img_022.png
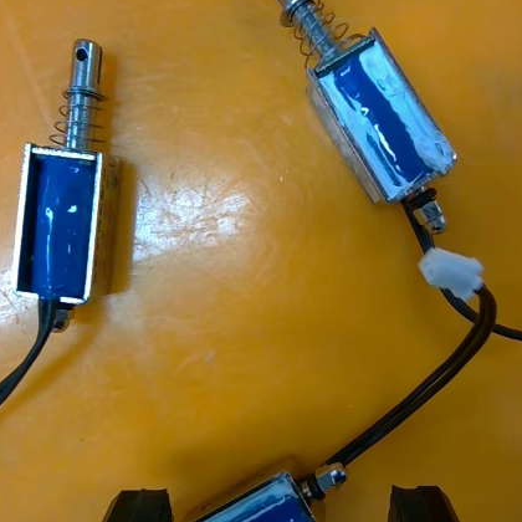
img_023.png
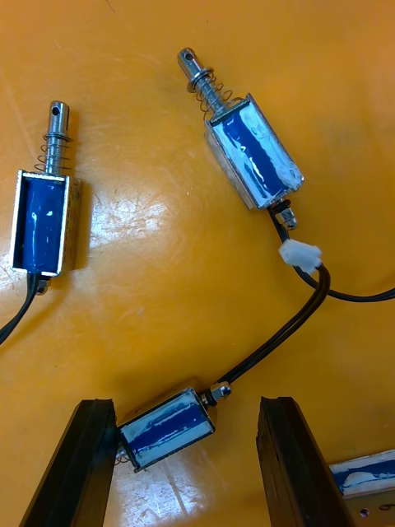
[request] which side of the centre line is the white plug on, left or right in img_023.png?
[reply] Right
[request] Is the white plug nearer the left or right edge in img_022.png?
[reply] Right
